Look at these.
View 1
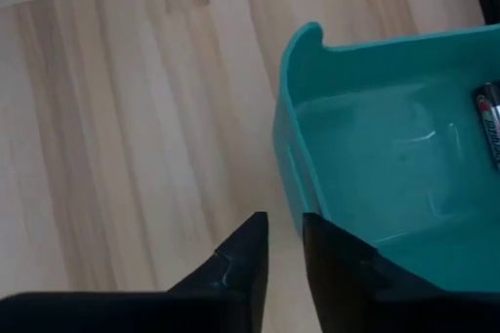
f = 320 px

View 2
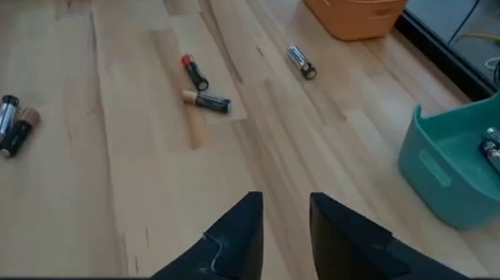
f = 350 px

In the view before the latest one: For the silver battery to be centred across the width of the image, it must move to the left.
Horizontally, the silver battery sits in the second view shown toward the left.
